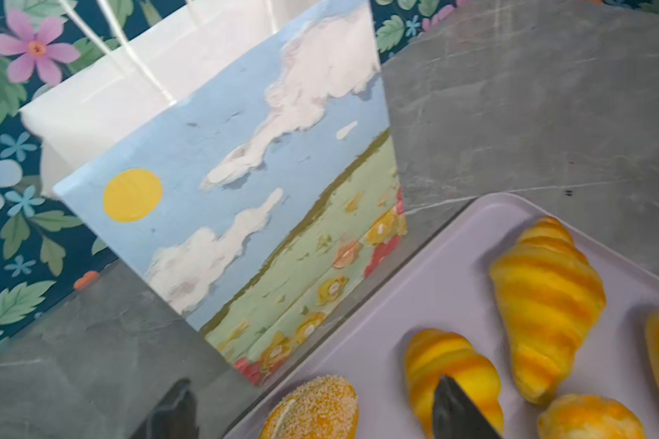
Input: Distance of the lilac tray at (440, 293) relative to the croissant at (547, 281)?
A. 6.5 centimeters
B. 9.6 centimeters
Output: B. 9.6 centimeters
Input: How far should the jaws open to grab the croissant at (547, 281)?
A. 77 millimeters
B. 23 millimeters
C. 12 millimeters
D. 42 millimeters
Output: A. 77 millimeters
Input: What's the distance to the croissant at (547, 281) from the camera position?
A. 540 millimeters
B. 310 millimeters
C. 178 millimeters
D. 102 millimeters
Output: B. 310 millimeters
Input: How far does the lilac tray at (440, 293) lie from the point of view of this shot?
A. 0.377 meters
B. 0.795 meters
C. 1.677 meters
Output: A. 0.377 meters
